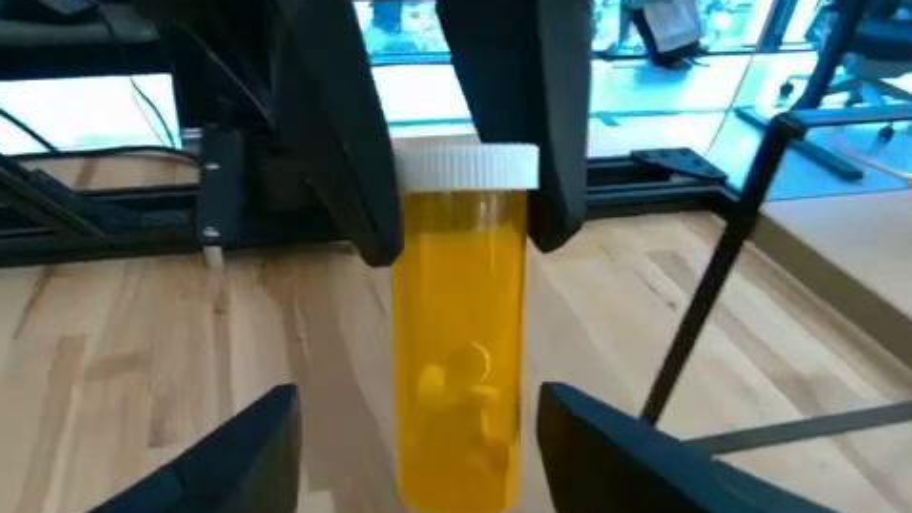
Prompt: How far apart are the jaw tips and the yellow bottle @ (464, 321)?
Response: Something like 2.0 cm.

